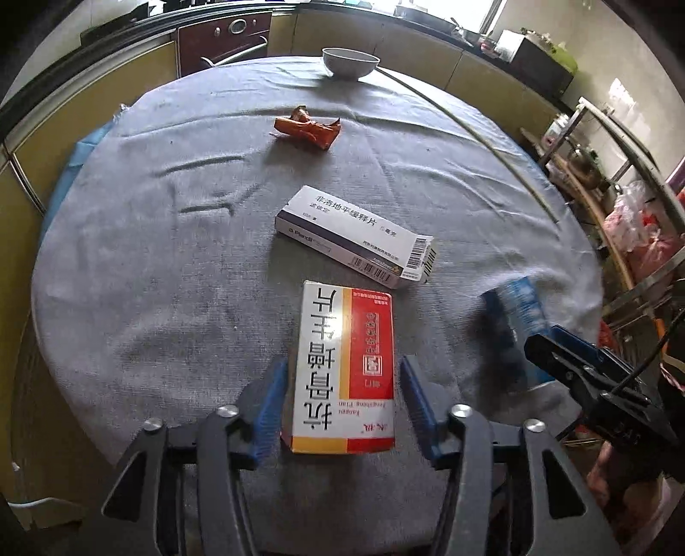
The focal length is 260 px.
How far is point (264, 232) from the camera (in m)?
0.193
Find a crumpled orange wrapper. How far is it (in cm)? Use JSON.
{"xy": [308, 128], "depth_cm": 23.6}
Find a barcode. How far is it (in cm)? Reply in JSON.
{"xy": [372, 269], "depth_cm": 18.6}
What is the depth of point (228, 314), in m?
0.159
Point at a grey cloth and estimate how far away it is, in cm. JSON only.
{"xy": [150, 257], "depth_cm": 16.3}
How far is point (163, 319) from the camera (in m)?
0.147
